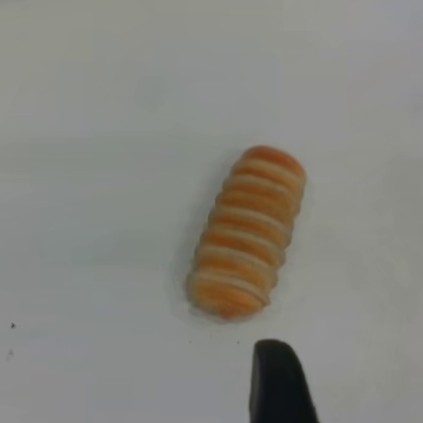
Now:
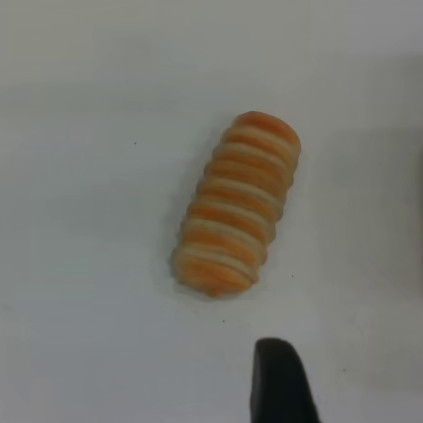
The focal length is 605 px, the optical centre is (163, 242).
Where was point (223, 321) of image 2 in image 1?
[237, 343]
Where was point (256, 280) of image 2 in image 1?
[267, 302]
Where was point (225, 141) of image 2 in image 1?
[234, 173]
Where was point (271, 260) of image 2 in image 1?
[282, 284]
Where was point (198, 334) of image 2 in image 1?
[214, 355]
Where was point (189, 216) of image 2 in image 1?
[202, 243]
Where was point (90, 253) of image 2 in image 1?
[109, 280]
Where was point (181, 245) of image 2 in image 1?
[195, 270]
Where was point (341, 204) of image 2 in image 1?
[347, 230]
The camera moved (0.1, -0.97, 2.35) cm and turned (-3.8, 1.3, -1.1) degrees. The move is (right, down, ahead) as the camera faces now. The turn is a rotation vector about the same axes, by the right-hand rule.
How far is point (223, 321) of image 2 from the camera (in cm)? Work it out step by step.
Match in image 1: (237, 343)
Lens distortion: small
With the camera's turn undone = (237, 343) rotated by (3.8, -1.3, 1.1) degrees = (221, 303)
Shift in y = 303 - 321 = -18 px
Pixels from centre = 303 - 242 = 61 px
Depth = (focal length * move down - pixels from centre * move ahead) / shift = (605 * (-0.97) - 61 * 2.35) / (-18) = (-586.85 - 143.35) / (-18) = -730.2 / (-18) = 40.6 cm
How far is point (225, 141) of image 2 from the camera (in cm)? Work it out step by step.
Match in image 1: (234, 173)
Lens distortion: small
With the camera's turn undone = (234, 173) rotated by (3.8, -1.3, 1.1) degrees = (222, 133)
Shift in y = 133 - 141 = -8 px, too small to triangulate
Estimated depth ≈ 41.0 cm
